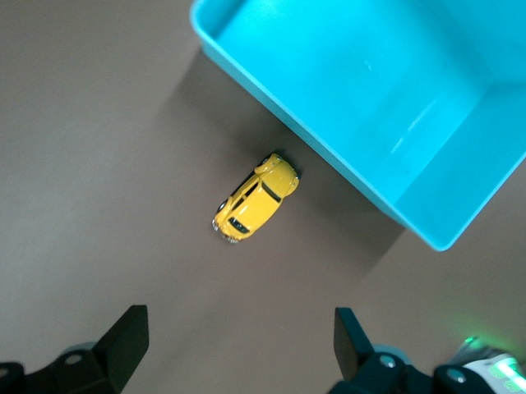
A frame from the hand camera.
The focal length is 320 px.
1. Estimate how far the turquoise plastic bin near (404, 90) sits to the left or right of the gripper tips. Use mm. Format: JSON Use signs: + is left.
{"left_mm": -183}
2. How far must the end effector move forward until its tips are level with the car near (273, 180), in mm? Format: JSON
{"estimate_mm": 191}
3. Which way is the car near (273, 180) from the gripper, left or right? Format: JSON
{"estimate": "right"}
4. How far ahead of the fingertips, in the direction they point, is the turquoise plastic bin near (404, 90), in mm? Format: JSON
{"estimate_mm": 240}
